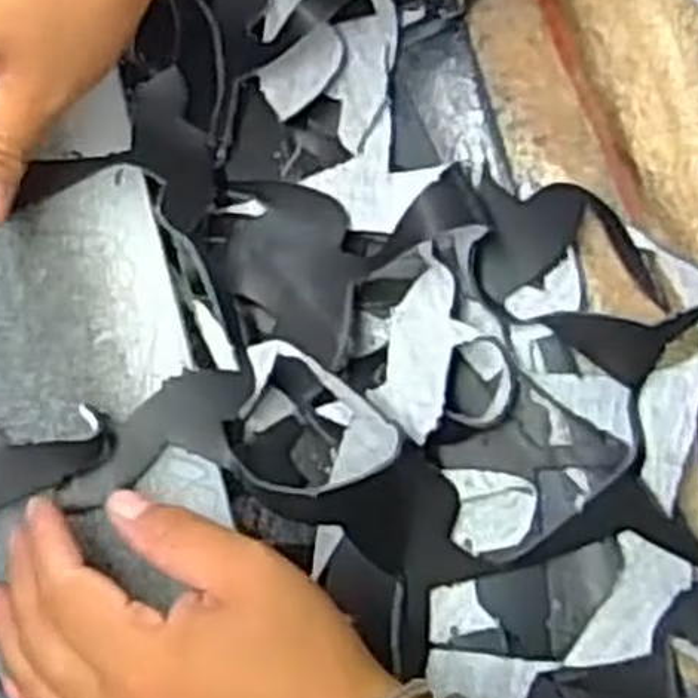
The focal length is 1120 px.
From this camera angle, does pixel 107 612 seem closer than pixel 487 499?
Yes

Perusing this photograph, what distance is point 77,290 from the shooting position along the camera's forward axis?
428 millimetres

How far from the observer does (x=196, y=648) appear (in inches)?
13.55

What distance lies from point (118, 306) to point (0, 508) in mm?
88

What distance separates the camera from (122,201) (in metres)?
0.43

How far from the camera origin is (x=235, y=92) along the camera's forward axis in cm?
46.3

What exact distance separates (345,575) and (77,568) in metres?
0.11

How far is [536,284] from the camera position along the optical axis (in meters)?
0.45

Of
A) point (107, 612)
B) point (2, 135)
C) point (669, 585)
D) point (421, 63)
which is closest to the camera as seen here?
point (107, 612)

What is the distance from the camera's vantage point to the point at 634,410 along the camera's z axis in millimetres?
438

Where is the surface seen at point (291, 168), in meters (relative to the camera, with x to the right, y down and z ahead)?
(-0.025, -0.076, 0.470)

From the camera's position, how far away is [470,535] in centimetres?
43.8

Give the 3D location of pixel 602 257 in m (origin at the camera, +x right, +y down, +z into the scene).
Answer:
(0.100, -0.037, 0.458)

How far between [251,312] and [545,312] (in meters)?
0.12

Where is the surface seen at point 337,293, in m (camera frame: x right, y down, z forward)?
(-0.005, -0.022, 0.439)

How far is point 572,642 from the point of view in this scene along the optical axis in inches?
16.81

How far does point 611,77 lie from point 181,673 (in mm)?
280

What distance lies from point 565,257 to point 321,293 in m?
0.10

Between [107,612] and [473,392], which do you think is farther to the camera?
[473,392]

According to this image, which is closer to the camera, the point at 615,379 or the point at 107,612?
the point at 107,612

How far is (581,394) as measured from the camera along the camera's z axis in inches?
17.21

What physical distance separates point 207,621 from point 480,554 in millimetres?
129

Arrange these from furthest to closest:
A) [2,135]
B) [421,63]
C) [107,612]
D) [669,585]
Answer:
1. [421,63]
2. [669,585]
3. [2,135]
4. [107,612]
